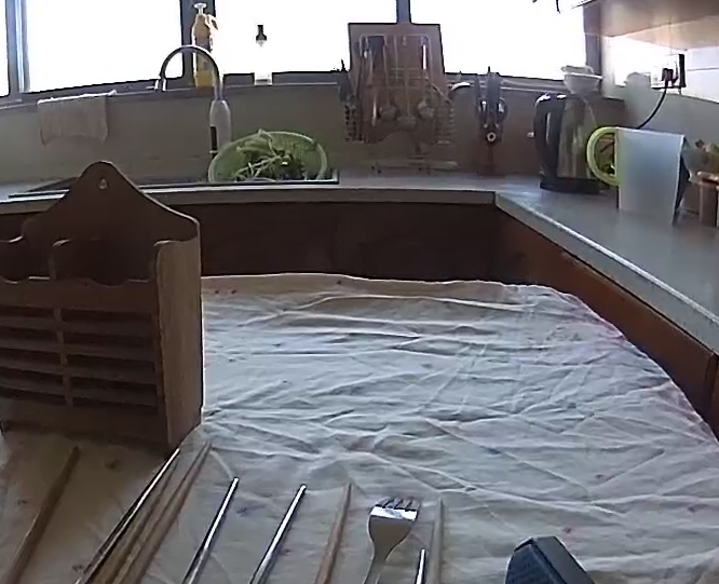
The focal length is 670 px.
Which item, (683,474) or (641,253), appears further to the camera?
(641,253)

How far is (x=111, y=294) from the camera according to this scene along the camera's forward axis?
1.264ft

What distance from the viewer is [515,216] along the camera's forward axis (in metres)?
1.264

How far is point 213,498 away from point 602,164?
1.045m

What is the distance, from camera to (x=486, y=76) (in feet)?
5.689

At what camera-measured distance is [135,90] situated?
1984 mm

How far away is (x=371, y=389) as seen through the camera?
523 millimetres

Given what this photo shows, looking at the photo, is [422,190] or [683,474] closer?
[683,474]

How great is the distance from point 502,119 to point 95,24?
137.1 cm

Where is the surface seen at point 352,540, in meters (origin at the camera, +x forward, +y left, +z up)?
(0.332, 0.001, -0.129)

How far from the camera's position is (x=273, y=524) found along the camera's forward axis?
34.3 centimetres

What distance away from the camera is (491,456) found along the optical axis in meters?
0.422

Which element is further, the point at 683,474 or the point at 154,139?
the point at 154,139

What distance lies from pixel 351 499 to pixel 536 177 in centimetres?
157.3

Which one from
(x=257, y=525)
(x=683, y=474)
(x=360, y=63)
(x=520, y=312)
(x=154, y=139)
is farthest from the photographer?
(x=154, y=139)

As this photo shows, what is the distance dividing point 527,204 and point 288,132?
905mm

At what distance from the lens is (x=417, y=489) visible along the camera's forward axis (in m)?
0.381

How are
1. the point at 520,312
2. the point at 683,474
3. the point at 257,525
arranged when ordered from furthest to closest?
1. the point at 520,312
2. the point at 683,474
3. the point at 257,525

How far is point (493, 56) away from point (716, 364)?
1.704 metres

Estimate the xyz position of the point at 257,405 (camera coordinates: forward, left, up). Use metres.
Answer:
(0.487, 0.075, -0.084)

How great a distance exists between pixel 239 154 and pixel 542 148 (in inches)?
30.64

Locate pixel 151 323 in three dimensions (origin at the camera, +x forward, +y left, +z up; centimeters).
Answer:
(38.8, 12.5, -1.8)

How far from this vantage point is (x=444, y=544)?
329 mm
